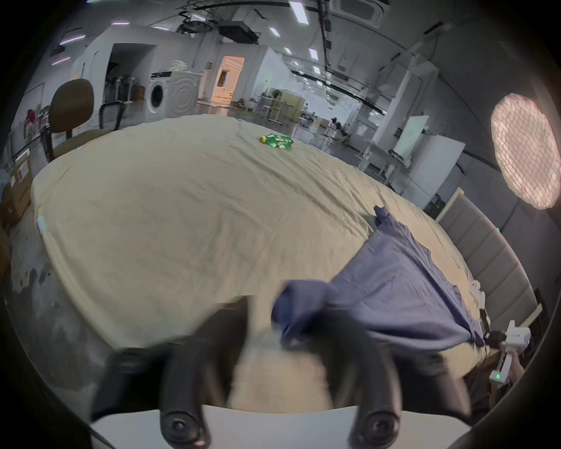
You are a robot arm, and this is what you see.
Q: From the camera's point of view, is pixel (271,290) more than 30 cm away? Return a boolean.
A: False
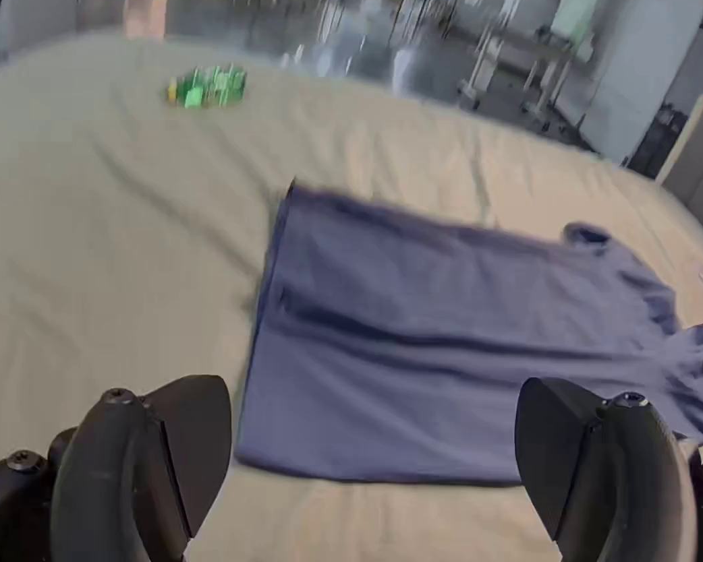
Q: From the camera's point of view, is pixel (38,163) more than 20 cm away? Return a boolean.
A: True
